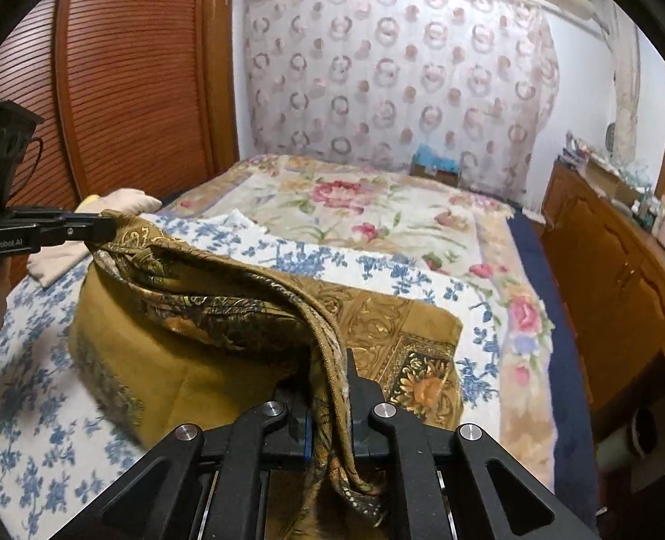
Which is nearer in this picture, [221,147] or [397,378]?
[397,378]

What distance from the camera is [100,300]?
0.145m

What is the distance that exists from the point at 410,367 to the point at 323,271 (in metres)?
0.141

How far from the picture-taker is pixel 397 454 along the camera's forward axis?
58mm

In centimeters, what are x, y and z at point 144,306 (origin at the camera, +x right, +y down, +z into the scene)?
(-10.9, 2.0, 13.5)

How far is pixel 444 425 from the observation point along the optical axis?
146 mm

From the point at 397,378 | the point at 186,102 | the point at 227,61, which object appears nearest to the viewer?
the point at 397,378

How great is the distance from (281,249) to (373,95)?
179.5cm

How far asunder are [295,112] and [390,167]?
82.3 centimetres

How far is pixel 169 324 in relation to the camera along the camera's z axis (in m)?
0.131

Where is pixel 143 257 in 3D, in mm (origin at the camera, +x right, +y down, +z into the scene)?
(-111, -8, 139)

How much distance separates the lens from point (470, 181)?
5.632ft

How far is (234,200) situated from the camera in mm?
1019

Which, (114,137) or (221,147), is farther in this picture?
(221,147)

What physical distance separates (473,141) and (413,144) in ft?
1.393

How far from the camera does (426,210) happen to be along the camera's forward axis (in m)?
1.029

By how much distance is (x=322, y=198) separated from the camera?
3.532 ft

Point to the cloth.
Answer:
(225, 344)
